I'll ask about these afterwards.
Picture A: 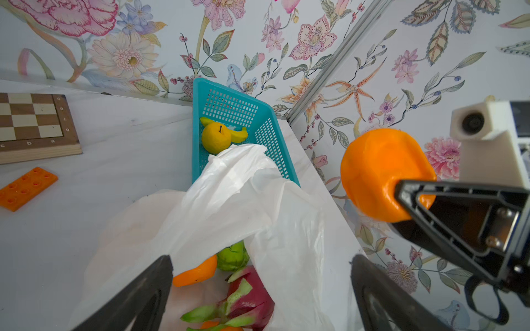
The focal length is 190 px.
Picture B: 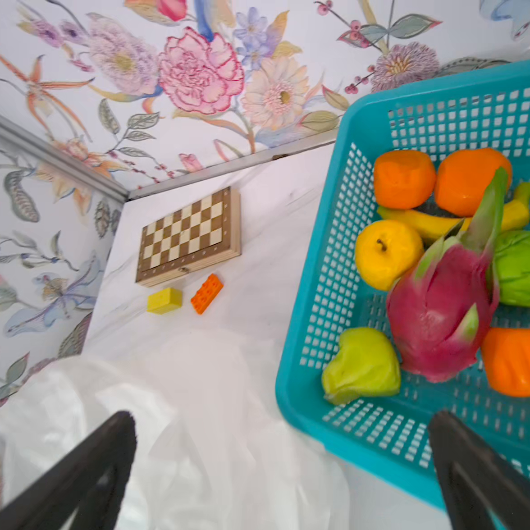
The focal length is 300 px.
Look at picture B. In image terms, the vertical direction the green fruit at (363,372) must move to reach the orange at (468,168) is up.
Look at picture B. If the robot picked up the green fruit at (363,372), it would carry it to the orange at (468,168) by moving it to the right in the frame.
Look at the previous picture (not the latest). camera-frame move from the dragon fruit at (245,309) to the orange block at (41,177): 33.0 cm to the left, 18.0 cm up and 2.4 cm forward
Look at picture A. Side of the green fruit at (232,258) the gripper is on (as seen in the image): right
